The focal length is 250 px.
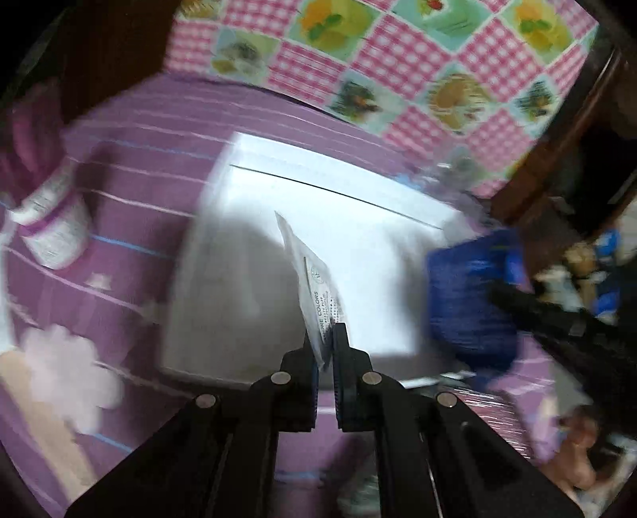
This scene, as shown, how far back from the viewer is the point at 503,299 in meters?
0.124

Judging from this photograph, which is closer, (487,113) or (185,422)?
(185,422)

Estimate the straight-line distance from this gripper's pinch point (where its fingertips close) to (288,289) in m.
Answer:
0.046

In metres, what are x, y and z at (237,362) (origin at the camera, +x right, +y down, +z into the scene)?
(-0.049, 0.054, 0.126)

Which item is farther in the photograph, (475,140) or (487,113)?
(475,140)

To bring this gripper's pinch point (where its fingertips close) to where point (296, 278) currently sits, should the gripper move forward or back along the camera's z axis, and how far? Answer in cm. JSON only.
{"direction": "forward", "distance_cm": 4.2}

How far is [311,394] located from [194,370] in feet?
0.262

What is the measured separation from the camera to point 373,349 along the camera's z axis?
0.521ft

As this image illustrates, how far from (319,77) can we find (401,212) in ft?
0.929

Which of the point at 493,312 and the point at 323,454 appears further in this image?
the point at 493,312

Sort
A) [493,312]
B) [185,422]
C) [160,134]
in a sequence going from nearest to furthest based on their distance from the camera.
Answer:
[185,422]
[493,312]
[160,134]

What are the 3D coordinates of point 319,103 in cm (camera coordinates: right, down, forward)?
(-0.8, -29.9, 37.5)

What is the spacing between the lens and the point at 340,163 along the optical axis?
8.53 inches

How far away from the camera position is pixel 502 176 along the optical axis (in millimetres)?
409

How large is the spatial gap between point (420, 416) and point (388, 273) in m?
0.148

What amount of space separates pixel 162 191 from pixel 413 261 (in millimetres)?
242

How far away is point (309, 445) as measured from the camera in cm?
11.4

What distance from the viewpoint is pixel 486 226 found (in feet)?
1.264

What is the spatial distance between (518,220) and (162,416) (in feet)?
2.509

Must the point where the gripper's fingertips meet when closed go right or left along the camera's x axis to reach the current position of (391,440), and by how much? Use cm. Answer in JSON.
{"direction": "right", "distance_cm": 1.8}

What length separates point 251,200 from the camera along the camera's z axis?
198 mm

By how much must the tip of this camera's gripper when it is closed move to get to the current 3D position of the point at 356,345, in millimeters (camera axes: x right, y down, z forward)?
(22, 17, 24)

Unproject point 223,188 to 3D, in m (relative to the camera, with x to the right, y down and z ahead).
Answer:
(-0.088, -0.069, 0.193)

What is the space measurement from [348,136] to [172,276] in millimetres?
348

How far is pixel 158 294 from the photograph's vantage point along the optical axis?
0.129 metres

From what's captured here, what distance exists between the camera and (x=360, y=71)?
30.5cm

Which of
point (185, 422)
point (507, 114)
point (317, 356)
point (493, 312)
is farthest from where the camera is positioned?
point (507, 114)
